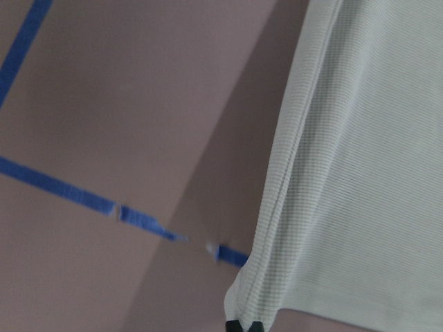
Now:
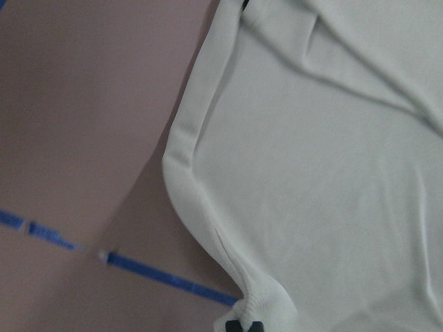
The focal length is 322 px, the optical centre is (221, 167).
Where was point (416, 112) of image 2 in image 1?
out of view
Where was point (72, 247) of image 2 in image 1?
[173, 238]
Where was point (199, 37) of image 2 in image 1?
out of view
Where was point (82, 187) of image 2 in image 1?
[182, 160]
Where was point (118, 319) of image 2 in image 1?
out of view
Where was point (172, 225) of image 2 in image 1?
hidden
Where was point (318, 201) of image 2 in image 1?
out of view
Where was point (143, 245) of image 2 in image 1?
hidden
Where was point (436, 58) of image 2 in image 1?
out of view
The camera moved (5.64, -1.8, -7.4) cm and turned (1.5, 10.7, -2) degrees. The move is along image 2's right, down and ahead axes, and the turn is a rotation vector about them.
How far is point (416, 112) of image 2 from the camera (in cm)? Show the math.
In image 1: out of view, so can't triangulate
Depth by eye ~ 39.8 cm
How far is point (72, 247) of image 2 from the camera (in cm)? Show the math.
In image 1: (173, 238)
Lens distortion: small
With the camera's turn undone = (173, 238) rotated by (-1.5, -10.7, 2) degrees = (106, 248)
Shift in x = 106 - 72 = 34 px
Pixels from centre = 106 - 221 = -115 px
Depth = (focal length * move right - pixels from centre * move ahead) / shift = (322 * 5.64 - (-115) * (-7.4)) / 34 = (1816.08 - 851) / 34 = 965.08 / 34 = 28.4 cm
